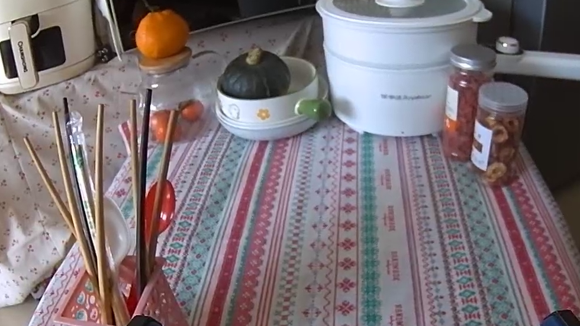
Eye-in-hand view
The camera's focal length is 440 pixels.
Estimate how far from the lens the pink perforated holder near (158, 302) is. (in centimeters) 31.5 cm
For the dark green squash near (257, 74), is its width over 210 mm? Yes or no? no
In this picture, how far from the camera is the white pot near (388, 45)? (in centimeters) 53.5 cm
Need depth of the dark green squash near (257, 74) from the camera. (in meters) 0.606 m
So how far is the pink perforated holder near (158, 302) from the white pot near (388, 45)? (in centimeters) 40.0 cm
